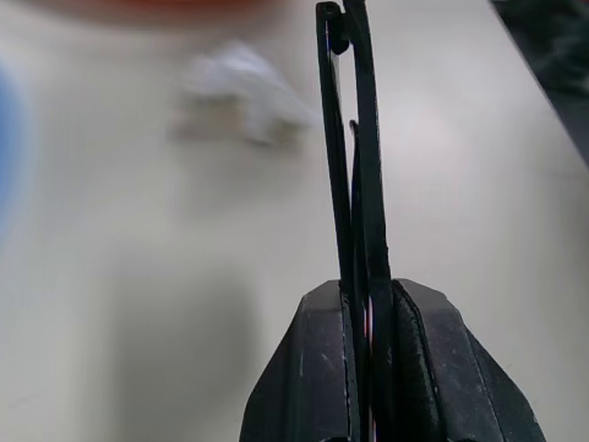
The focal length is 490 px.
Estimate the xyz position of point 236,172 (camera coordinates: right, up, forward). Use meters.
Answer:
(-0.024, 0.020, 0.208)

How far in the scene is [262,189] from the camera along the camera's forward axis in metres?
0.205

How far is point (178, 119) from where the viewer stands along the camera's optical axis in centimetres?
22.0

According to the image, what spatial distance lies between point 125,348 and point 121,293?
20 millimetres

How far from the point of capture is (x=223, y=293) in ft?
0.576

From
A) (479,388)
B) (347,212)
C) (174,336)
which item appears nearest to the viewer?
(479,388)

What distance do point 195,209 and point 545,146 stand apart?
184 millimetres

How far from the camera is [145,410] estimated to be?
0.150 meters

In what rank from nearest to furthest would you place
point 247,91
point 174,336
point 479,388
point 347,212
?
point 479,388 → point 347,212 → point 174,336 → point 247,91

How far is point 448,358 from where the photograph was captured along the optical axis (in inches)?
2.59

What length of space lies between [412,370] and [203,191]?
0.147 m

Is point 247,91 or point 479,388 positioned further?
point 247,91

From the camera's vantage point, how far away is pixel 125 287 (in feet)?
0.563

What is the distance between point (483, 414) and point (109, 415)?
125 mm

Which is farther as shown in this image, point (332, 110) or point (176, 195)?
point (176, 195)

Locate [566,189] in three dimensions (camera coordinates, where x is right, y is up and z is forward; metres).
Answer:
(0.136, 0.016, 0.234)

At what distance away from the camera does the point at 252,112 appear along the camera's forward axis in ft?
0.710

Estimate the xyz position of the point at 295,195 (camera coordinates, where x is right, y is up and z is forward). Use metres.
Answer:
(0.001, 0.011, 0.205)

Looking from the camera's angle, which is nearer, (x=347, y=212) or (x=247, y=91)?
(x=347, y=212)

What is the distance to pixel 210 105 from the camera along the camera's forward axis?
22.6 centimetres

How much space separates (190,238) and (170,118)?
2.49 inches

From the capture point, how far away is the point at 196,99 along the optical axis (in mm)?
227

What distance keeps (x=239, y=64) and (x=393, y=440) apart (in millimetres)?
191
